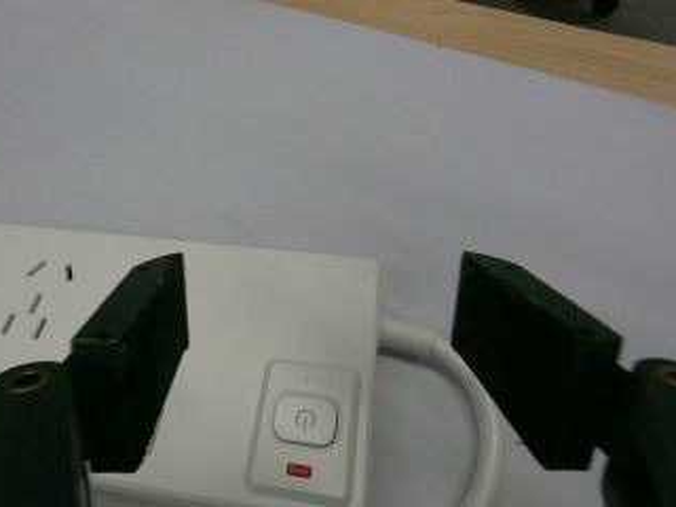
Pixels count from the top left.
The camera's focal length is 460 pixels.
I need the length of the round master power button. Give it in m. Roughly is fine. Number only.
0.02
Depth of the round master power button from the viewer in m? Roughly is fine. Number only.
0.13
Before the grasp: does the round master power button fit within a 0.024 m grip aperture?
Yep
